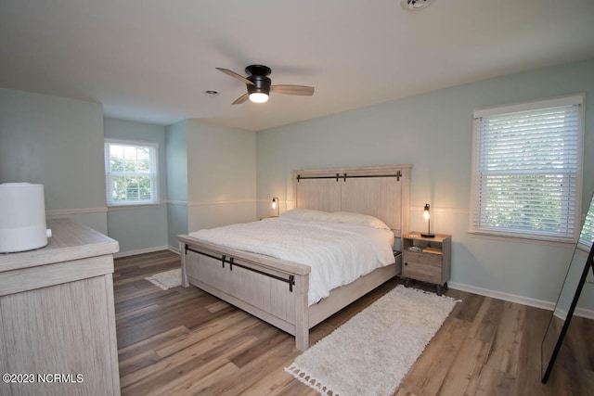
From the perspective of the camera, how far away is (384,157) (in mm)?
4105

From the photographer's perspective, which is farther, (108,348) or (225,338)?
(225,338)

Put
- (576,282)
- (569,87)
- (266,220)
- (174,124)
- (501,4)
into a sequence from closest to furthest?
1. (501,4)
2. (576,282)
3. (569,87)
4. (266,220)
5. (174,124)

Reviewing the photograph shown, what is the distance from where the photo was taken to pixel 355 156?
4441mm

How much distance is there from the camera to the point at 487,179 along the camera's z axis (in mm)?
3258

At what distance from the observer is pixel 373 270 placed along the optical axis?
3.21 m

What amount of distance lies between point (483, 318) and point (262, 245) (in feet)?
7.75

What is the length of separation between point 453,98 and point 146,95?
4048mm

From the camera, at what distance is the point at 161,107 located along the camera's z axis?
13.9 feet

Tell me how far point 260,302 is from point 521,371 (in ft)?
6.93

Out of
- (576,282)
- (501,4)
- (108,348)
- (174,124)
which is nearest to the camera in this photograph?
(108,348)

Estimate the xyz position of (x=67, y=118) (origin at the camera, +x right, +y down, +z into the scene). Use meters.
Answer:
(-3.32, -1.15, 3.94)

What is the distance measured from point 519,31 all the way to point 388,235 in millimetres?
2418

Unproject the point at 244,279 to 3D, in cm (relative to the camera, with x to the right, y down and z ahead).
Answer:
(-53, 83, 276)

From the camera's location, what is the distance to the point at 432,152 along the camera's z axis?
143 inches

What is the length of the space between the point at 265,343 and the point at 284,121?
13.2ft

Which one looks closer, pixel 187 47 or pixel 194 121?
pixel 187 47

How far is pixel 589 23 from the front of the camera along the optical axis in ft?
6.88

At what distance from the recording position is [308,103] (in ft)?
13.4

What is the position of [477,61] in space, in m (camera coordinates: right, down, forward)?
(1.82, -1.37, 2.74)

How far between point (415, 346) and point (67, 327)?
2375mm

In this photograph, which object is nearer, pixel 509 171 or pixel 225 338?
pixel 225 338

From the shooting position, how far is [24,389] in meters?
0.94
